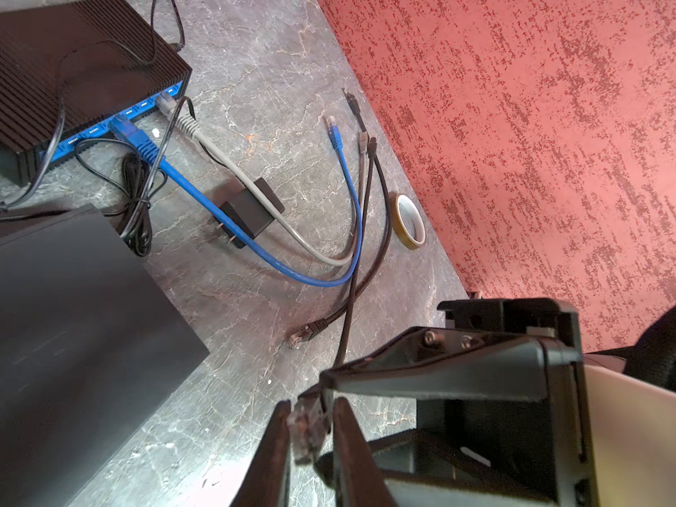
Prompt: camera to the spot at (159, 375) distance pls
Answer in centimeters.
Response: 14.3 cm

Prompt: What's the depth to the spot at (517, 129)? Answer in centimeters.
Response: 53.7 cm

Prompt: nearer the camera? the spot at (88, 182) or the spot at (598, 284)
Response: the spot at (88, 182)

